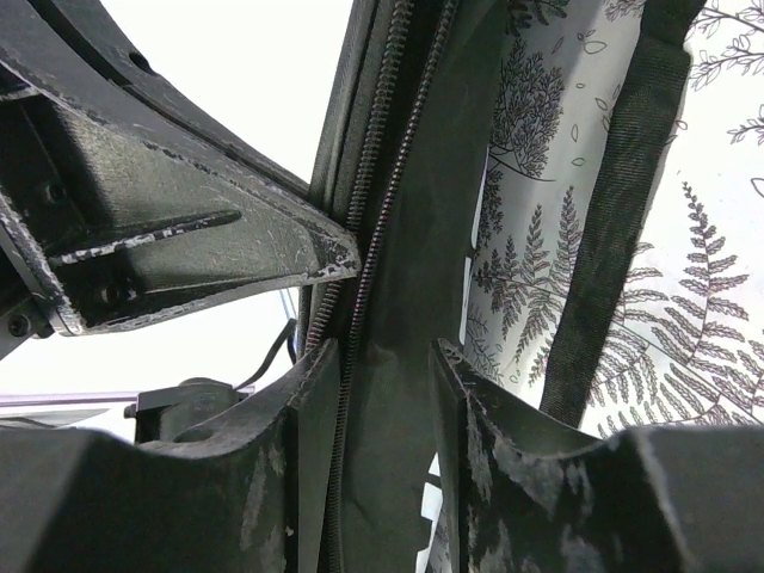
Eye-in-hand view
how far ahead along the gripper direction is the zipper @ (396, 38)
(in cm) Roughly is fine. 3 cm
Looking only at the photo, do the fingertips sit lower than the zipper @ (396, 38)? yes
